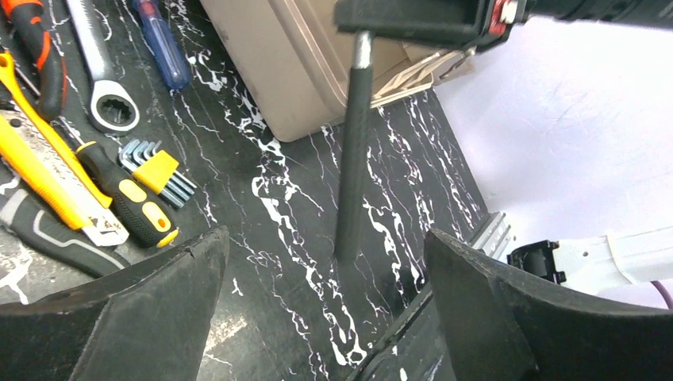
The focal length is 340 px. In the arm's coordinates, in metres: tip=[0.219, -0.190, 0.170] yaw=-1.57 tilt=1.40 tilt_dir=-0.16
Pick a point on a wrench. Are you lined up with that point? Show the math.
Wrench: at (113, 109)
Going straight down, the gripper lands at: (178, 287)
Error right in the picture ≈ -0.075 m
Error up in the picture ≈ 0.123 m
Picture right, in the arm's axes = (cos(yaw), sin(yaw)) = (cos(-1.57), sin(-1.57)) = (0.001, -1.000)
Picture up, in the arm's axes = (-sin(yaw), cos(yaw)) = (1.000, 0.001)
Move = error right * picture right + error up * picture up = -0.075 * (0.001, -1.000) + 0.123 * (1.000, 0.001) = (0.123, 0.075) m
New position = tip + move = (0.219, -0.190) + (0.123, 0.075) = (0.342, -0.115) m
Length of the move = sqrt(0.123^2 + 0.075^2) = 0.144 m
Lined up (within 0.02 m)? 0.144 >= 0.02, so no
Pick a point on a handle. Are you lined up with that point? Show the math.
Handle: at (146, 218)
Going straight down, the gripper lands at: (178, 287)
Error right in the picture ≈ -0.039 m
Error up in the picture ≈ 0.036 m
Picture right, in the arm's axes = (cos(yaw), sin(yaw)) = (cos(-1.57), sin(-1.57)) = (0.001, -1.000)
Picture up, in the arm's axes = (-sin(yaw), cos(yaw)) = (1.000, 0.001)
Move = error right * picture right + error up * picture up = -0.039 * (0.001, -1.000) + 0.036 * (1.000, 0.001) = (0.036, 0.039) m
New position = tip + move = (0.219, -0.190) + (0.036, 0.039) = (0.255, -0.151) m
Length of the move = sqrt(0.036^2 + 0.039^2) = 0.053 m
Lined up (within 0.02 m)? 0.053 >= 0.02, so no
